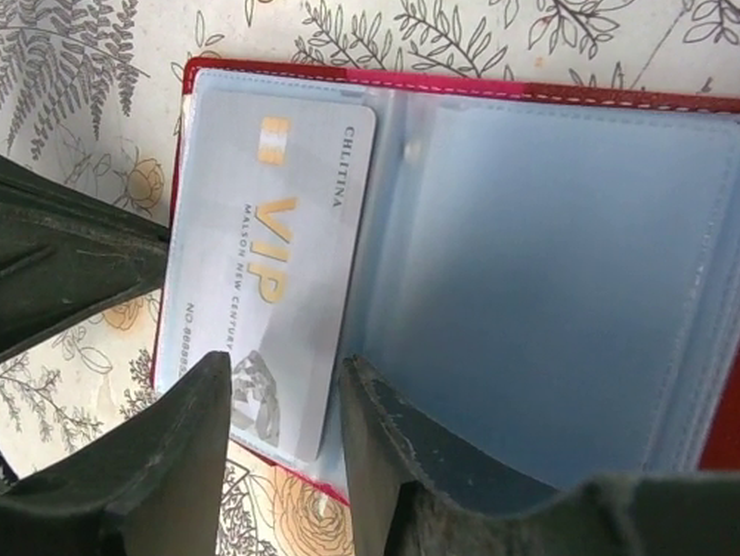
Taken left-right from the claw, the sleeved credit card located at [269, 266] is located 0.4 cm left.
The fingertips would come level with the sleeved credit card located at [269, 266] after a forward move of 2.5 cm.
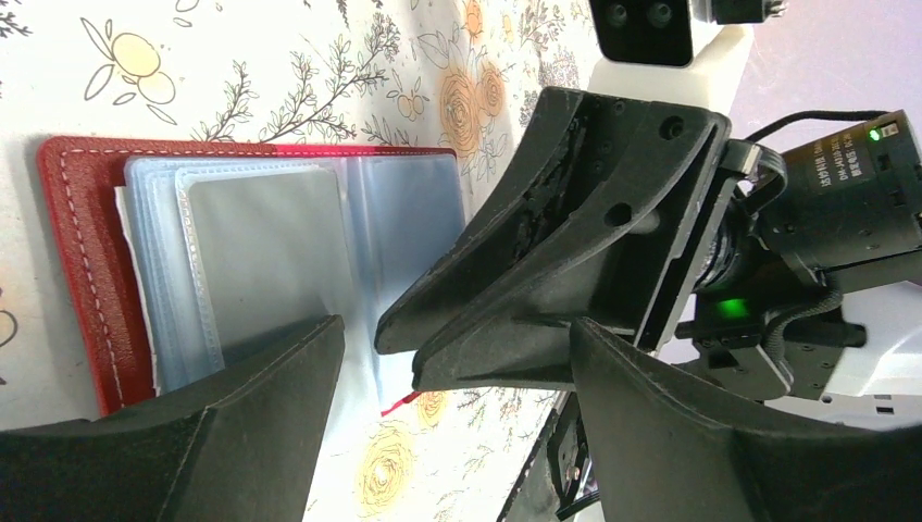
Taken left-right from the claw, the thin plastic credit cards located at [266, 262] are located 5.6 cm left.
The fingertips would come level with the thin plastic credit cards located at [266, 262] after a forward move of 0.7 cm.
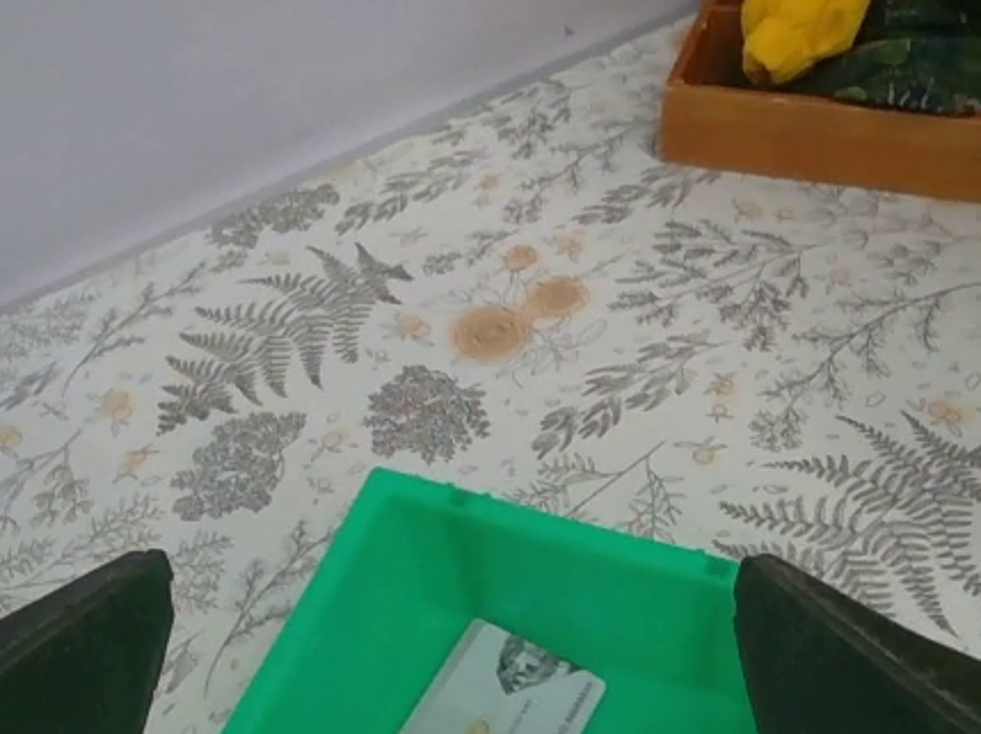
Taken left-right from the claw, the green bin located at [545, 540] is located 2.7 cm right.
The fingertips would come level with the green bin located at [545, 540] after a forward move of 10.2 cm.
